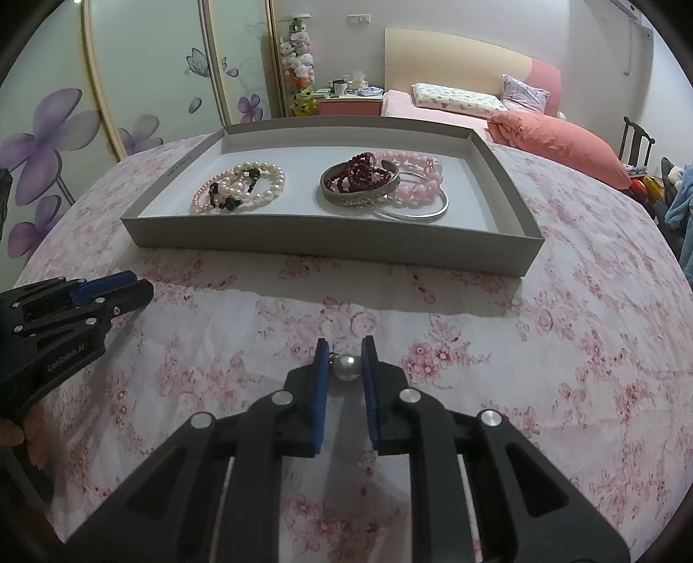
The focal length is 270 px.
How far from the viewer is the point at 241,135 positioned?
0.969 ft

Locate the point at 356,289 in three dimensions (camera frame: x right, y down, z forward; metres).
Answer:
(0.006, 0.004, 0.152)

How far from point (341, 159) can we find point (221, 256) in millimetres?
161

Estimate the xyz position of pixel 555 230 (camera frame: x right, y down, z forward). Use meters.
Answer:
(0.192, -0.048, 0.184)

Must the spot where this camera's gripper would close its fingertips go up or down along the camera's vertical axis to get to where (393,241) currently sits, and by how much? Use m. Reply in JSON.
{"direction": "up", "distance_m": 0.059}

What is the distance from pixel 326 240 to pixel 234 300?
0.066m

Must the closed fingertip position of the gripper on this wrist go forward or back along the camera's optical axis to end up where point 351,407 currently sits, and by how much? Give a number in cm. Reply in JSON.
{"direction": "back", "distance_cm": 1.9}

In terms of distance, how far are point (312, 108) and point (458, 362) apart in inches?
83.62

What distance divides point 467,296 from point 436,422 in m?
0.098

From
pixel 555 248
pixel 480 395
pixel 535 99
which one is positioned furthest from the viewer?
pixel 535 99

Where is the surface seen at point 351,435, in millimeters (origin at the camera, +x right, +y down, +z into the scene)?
(3, 66, 103)

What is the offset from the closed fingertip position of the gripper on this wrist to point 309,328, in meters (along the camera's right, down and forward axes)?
(-0.020, -0.013, 0.009)

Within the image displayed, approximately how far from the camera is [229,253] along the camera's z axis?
0.578 ft

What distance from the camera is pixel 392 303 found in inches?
5.73

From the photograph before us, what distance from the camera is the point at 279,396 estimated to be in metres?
0.078

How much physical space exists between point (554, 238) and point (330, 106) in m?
1.904

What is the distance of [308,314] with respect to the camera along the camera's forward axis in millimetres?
144

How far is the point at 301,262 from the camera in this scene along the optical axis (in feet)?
0.550

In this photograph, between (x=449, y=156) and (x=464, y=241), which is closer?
(x=464, y=241)

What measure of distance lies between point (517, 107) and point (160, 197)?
2.155m

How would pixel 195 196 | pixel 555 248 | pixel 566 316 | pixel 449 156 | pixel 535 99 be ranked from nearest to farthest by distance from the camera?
1. pixel 566 316
2. pixel 555 248
3. pixel 195 196
4. pixel 449 156
5. pixel 535 99

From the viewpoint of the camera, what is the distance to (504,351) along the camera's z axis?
12.2 centimetres

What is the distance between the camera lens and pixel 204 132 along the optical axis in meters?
1.138

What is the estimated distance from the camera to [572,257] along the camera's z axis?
16.3 centimetres

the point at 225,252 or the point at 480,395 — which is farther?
the point at 225,252

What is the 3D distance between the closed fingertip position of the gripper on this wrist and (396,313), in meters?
0.035

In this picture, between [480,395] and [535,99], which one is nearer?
[480,395]
